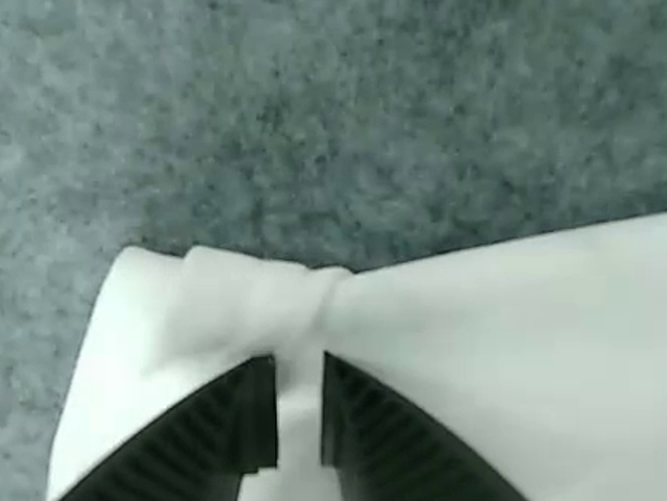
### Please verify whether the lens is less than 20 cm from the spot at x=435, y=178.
Yes.

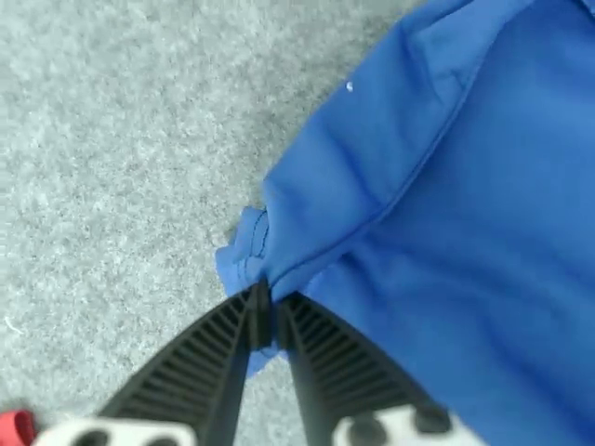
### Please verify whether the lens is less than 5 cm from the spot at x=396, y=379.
No.

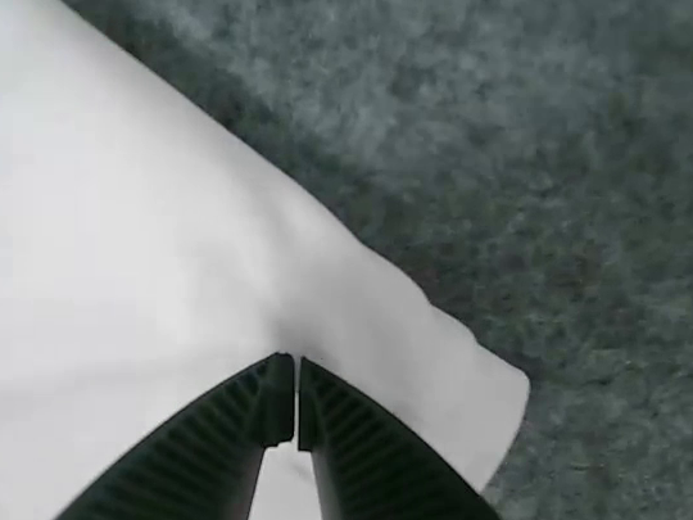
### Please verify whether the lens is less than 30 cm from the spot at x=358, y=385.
Yes.

